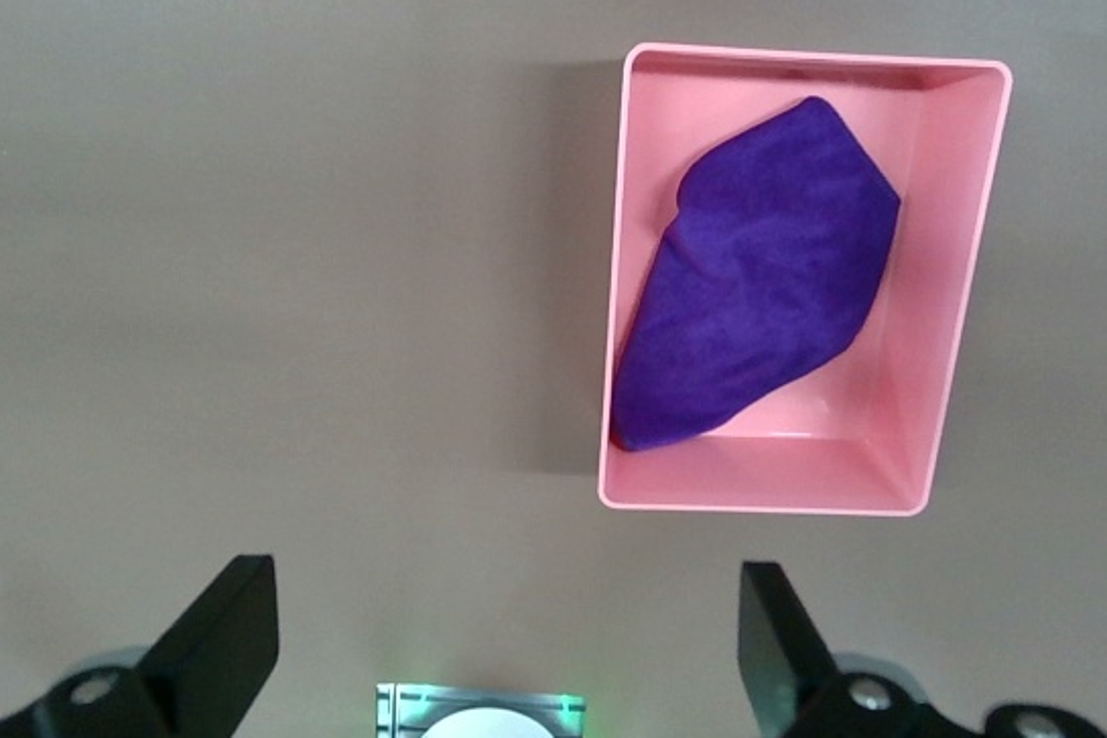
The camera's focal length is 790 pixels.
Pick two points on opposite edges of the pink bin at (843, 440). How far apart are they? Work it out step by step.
Physical size ~ 25.2 cm
Edge pixels: (613, 273), (968, 294)
Size in the image = sqrt((968 - 613)**2 + (294 - 273)**2) = 356 px
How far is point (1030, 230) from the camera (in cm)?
61.3
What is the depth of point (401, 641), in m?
0.72
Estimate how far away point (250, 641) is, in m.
0.14
